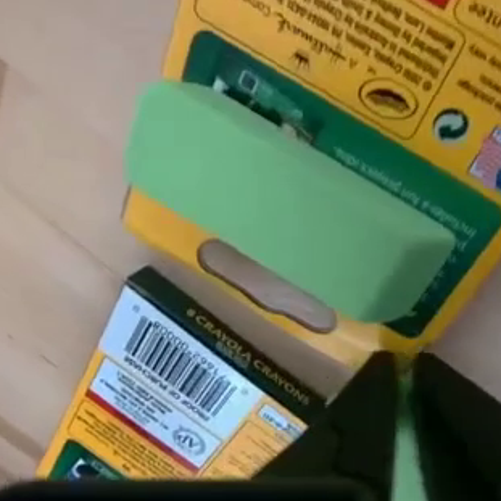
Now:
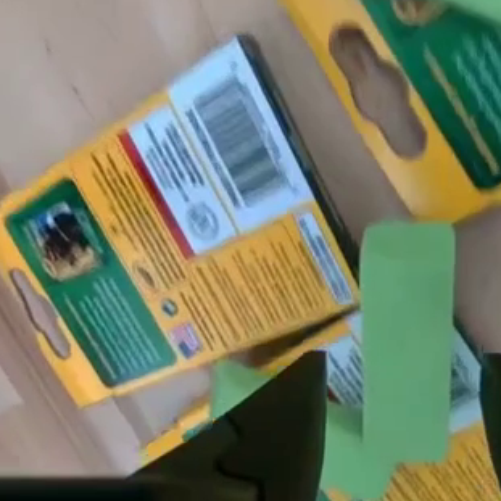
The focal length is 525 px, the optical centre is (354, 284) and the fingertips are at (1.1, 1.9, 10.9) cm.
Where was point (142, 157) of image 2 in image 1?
[113, 405]
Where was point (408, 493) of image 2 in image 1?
out of view
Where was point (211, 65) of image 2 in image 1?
[120, 315]
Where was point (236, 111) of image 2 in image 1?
[162, 346]
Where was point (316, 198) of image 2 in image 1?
[265, 391]
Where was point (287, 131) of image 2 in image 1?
[212, 343]
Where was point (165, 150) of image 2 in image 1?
[126, 394]
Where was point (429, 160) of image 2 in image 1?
[346, 327]
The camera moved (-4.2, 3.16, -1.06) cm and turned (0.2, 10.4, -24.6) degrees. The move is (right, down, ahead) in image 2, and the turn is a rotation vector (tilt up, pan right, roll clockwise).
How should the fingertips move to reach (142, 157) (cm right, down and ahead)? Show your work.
Same point in image 1: (113, 405)
Lens distortion: small
Without the rotation = (113, 405) rotated by (-0.2, -10.4, 24.6) degrees = (-46, 275)
Parallax in x = -46 - 142 = -188 px
Pixels from centre = -46 - 354 = -400 px
Depth = (focal length * move right - pixels from centre * move ahead) / parallax = (525 * (-4.2) - (-400) * (-1.06)) / (-188) = (-2205 - 424) / (-188) = -2629 / (-188) = 14.0 cm
Right of the camera = (x - centre x) * depth / focal length = (142 - 354) * 14.0 / 525 = -5.7 cm
Down from the camera = (y - centre y) * depth / focal length = (157 - 284) * 14.0 / 525 = -3.4 cm
From the fingertips = (right, down, depth) - fingertips = (-5.7, -3.4, 14.0) - (1.1, 1.9, 10.9) = (-6.8, -5.3, 3.1) cm
Between the fingers? no
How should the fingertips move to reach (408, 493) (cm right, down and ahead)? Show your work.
Same point in image 1: out of view, so can't triangulate
Depth ~ 15.1 cm
Right of the camera = (x - centre x) * depth / focal length = (408 - 354) * 15.1 / 525 = 1.6 cm
Down from the camera = (y - centre y) * depth / focal length = (493 - 284) * 15.1 / 525 = 6.0 cm
From the fingertips = (right, down, depth) - fingertips = (1.6, 6.0, 15.1) - (1.1, 1.9, 10.9) = (0.5, 4.1, 4.2) cm
Between the fingers? no
